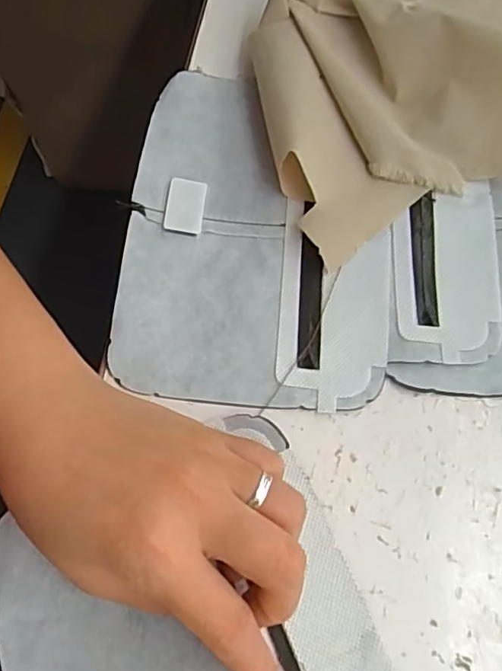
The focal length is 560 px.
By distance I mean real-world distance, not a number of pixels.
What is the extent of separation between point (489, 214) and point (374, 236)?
6.3 centimetres

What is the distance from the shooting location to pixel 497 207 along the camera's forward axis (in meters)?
0.294

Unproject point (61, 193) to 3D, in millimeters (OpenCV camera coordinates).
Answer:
(-403, -301, 1187)

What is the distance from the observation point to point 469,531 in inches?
9.21

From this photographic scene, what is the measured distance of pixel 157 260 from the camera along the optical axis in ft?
0.905

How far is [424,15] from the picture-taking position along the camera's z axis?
303 mm

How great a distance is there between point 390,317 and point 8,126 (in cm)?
105.1

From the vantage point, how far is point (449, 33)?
0.301 meters

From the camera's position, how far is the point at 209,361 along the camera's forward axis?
0.850ft

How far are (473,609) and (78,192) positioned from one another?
3.757ft

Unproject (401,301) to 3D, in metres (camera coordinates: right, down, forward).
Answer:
(0.073, -0.016, 0.271)

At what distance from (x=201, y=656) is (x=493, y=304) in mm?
202

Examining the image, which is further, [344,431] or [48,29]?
[48,29]

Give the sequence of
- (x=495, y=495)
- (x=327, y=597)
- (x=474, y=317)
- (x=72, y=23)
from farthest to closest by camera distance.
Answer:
(x=72, y=23) > (x=474, y=317) > (x=495, y=495) > (x=327, y=597)

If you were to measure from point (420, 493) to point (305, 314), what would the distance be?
0.095 m

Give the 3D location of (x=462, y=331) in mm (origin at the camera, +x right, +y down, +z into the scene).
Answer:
(101, -2, 267)

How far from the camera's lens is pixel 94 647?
0.211 metres

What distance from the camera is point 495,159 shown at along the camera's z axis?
0.969 feet

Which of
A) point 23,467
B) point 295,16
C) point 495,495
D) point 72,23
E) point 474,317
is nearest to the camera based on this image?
point 23,467

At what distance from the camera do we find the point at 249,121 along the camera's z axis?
315 millimetres

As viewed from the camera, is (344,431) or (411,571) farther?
(344,431)

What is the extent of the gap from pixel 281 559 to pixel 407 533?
0.074 metres
